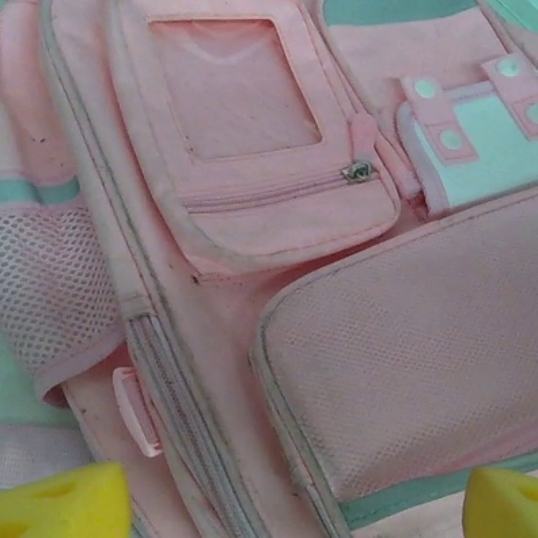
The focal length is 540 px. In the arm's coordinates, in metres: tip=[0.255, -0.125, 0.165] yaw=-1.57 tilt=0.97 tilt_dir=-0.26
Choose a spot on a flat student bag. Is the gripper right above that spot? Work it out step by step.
Flat student bag: at (438, 334)
Spot straight below the gripper: (183, 529)
Gap right in the picture ≈ 0.087 m
Gap up in the picture ≈ 0.072 m
Picture right, in the arm's axes = (cos(yaw), sin(yaw)) = (cos(-1.57), sin(-1.57)) = (0.001, -1.000)
Picture up, in the arm's axes = (-sin(yaw), cos(yaw)) = (1.000, 0.001)
Move = gap right × picture right + gap up × picture up = 0.087 × (0.001, -1.000) + 0.072 × (1.000, 0.001) = (0.072, -0.087) m
Goal = tip + move = (0.255, -0.125) + (0.072, -0.087) = (0.327, -0.212) m
Length of the move = √(0.072² + (-0.087)²) = 0.113 m
Lined up (within 0.02 m)? 0.113 ≥ 0.02, so no
